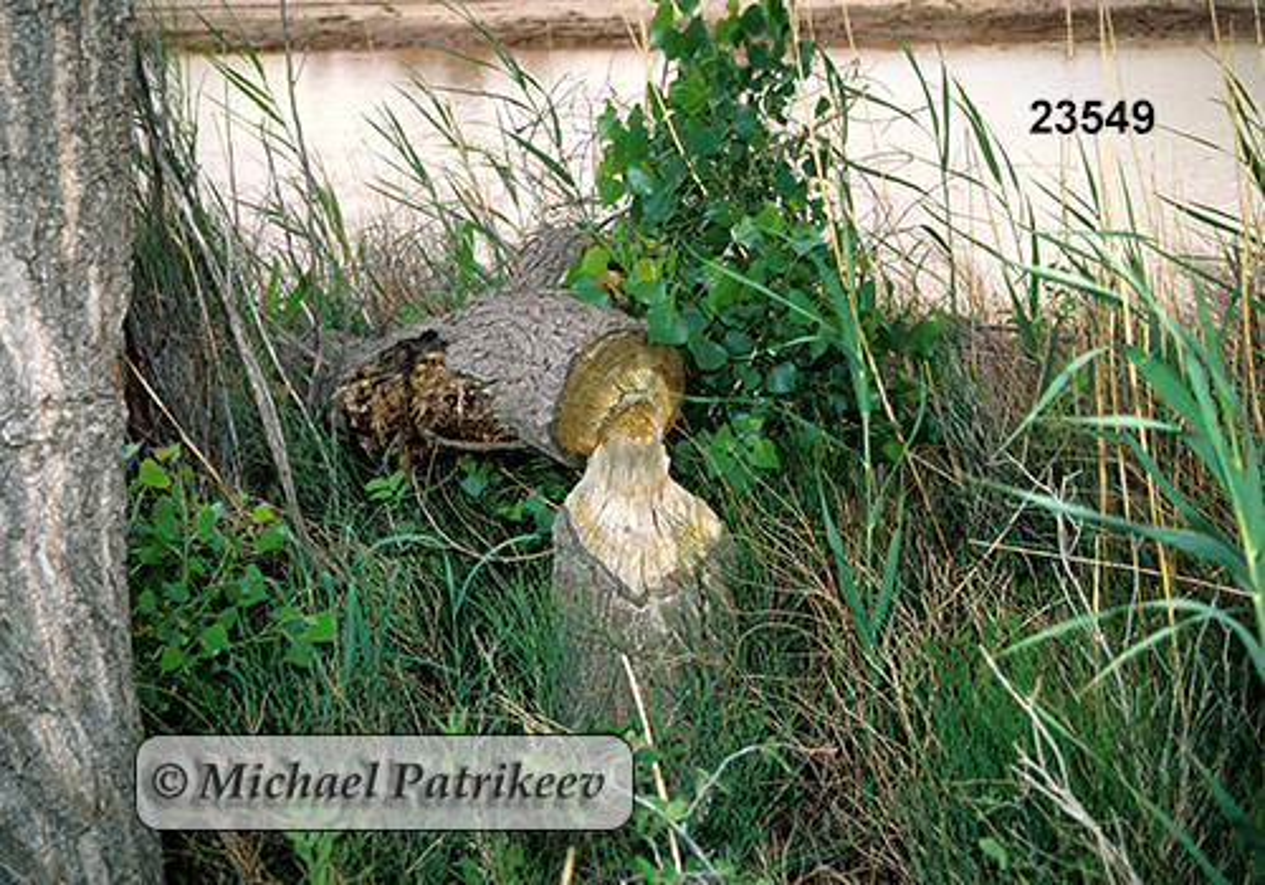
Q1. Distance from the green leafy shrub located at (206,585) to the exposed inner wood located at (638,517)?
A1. 0.76 m

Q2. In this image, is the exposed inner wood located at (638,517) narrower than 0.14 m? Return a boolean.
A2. false

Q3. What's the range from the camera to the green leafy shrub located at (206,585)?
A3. 2.58 m

